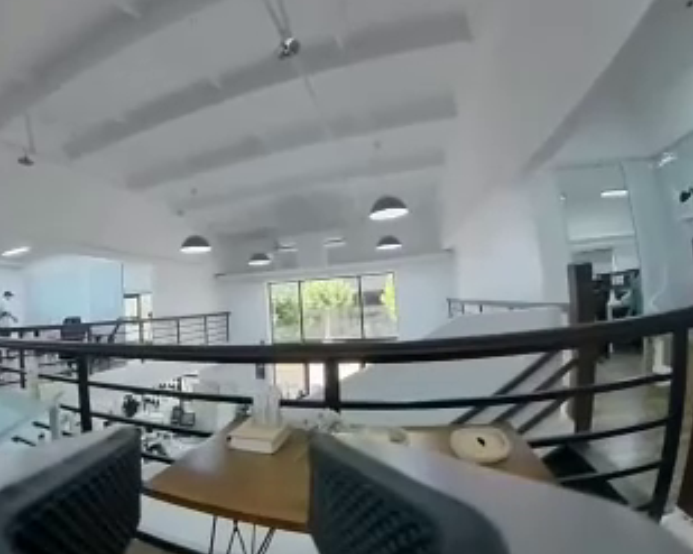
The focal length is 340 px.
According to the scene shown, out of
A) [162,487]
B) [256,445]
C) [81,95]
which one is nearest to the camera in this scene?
[162,487]

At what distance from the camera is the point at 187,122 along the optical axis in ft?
12.28

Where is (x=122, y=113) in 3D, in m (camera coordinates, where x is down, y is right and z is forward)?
(-2.043, -2.598, 3.217)

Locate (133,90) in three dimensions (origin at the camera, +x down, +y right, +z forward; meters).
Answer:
(-2.093, -2.201, 2.888)

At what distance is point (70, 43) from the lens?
1889mm

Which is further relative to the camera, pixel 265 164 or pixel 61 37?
pixel 265 164

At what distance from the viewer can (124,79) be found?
265.4 cm

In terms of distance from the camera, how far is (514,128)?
9.698ft

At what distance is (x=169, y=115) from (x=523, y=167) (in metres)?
3.77

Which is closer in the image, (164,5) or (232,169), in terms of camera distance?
(164,5)

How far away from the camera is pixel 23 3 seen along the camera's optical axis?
127.4 cm

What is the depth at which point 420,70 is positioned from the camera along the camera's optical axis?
3.72 meters

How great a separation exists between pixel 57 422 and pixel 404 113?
501.1 cm

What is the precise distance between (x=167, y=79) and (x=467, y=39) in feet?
10.35

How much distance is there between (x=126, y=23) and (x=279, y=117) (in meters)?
2.45

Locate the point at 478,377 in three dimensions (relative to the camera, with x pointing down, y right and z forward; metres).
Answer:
(0.691, 0.941, 2.428)

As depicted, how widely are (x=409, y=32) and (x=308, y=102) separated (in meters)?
1.48

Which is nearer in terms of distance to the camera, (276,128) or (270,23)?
(270,23)

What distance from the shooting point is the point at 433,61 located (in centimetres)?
357.1

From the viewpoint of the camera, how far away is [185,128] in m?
3.90

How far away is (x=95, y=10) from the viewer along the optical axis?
1696mm

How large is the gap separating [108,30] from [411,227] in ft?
18.91

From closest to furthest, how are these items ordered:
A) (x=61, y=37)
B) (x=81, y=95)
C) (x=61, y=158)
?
(x=61, y=37) → (x=81, y=95) → (x=61, y=158)
